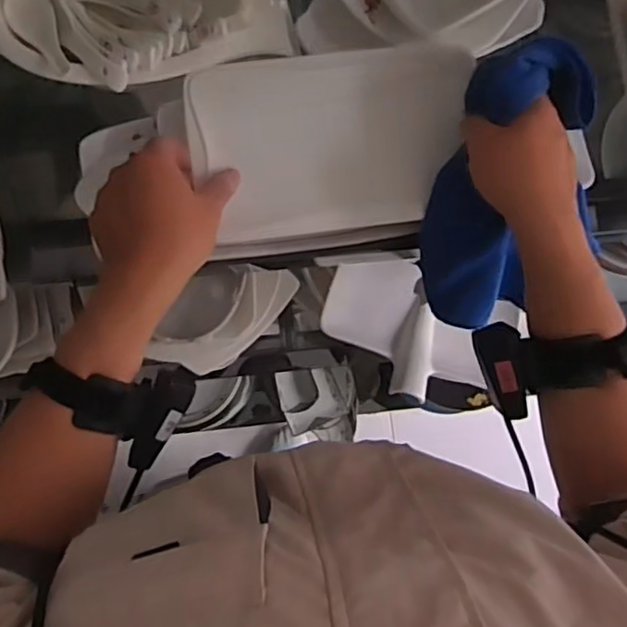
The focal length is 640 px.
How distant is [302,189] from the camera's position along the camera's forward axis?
23.15 inches

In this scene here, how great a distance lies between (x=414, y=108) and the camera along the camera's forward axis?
0.569 meters

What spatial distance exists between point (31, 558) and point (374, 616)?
0.210m

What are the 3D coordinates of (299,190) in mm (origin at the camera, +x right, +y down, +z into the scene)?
(-13, -113, 588)

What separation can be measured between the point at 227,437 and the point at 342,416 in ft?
1.090

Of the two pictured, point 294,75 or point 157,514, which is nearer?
point 157,514

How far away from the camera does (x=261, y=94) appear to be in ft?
1.818

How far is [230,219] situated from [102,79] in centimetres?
15.2

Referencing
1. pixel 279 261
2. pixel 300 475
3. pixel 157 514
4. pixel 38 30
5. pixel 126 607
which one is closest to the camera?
pixel 126 607

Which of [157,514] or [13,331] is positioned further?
[13,331]

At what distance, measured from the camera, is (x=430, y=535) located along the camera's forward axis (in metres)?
0.317

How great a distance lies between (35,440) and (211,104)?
0.300 m

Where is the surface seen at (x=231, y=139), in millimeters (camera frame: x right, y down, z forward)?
(-71, -151, 557)

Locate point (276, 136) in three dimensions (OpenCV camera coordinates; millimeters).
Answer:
(-33, -157, 569)

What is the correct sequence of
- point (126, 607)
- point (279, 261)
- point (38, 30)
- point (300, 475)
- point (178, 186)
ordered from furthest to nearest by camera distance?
point (279, 261), point (38, 30), point (178, 186), point (300, 475), point (126, 607)

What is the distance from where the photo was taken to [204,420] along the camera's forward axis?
1.257 meters

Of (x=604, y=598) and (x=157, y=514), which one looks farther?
(x=157, y=514)

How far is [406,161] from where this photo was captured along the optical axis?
1.925 ft

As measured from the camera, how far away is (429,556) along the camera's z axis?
0.298m

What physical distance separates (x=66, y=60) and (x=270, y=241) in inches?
8.74

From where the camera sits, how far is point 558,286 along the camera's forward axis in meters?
0.452

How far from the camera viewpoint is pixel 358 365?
1.388 metres

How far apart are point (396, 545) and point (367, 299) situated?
0.634m
